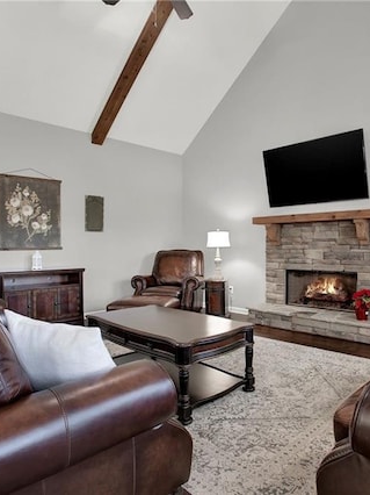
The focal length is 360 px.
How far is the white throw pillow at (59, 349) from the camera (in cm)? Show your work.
Edges: (4, 310), (115, 366)
True span ≈ 43.4 cm
Span in pixels = sqrt((115 - 4)^2 + (366 - 310)^2) = 124 px
Distance = focal length * true span / span in pixels = 360 * 43.4 / 124 = 126.0 cm
